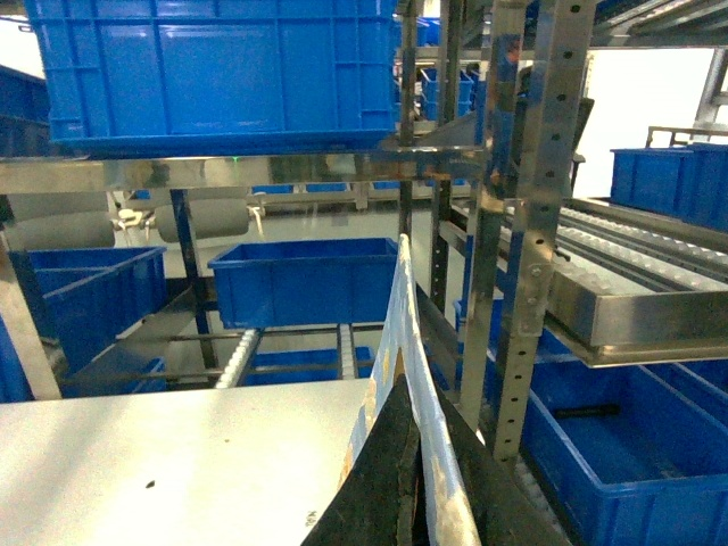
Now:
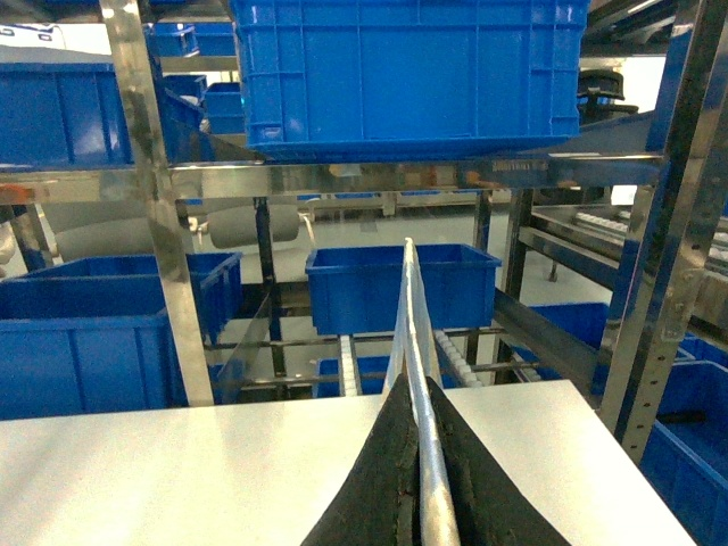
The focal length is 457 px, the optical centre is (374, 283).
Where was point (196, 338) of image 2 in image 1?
[32, 332]
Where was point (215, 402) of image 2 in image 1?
[64, 395]
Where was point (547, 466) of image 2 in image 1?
hidden
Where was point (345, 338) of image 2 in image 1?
[250, 332]
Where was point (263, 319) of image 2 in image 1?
[177, 313]
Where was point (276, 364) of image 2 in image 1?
[206, 357]
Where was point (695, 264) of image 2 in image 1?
[542, 258]
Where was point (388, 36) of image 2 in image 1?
[184, 31]
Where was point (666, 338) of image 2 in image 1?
[523, 333]
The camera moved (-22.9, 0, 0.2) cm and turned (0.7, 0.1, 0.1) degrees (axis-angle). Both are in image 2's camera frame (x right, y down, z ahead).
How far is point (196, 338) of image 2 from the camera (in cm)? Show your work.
Match in image 1: (32, 332)
Lens distortion: small
Corrected for the turn = (32, 332) rotated by (-0.7, -0.1, -0.1) degrees = (30, 338)
Shift in x = 30 - 196 = -166 px
Pixels from centre = 30 - 374 = -344 px
Depth = (focal length * move right - pixels from centre * move ahead) / shift = (457 * (-22.9) - (-344) * 0.2) / (-166) = (-10465.3 - (-68.8)) / (-166) = -10396.5 / (-166) = 62.6 cm
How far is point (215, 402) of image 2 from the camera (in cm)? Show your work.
Match in image 1: (64, 395)
Lens distortion: small
Corrected for the turn = (64, 395) rotated by (-0.7, -0.1, -0.1) degrees = (62, 402)
Shift in x = 62 - 215 = -153 px
Pixels from centre = 62 - 374 = -312 px
Depth = (focal length * move right - pixels from centre * move ahead) / shift = (457 * (-22.9) - (-312) * 0.2) / (-153) = (-10465.3 - (-62.4)) / (-153) = -10402.9 / (-153) = 68.0 cm
